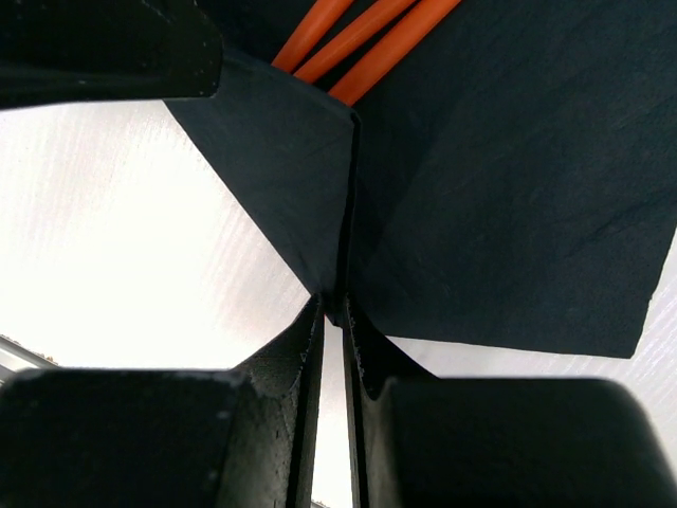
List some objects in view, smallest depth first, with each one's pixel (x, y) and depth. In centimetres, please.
- orange stick: [378, 16], 12.0 cm
- orange stick: [412, 29], 12.0 cm
- orange stick: [281, 55], 12.8 cm

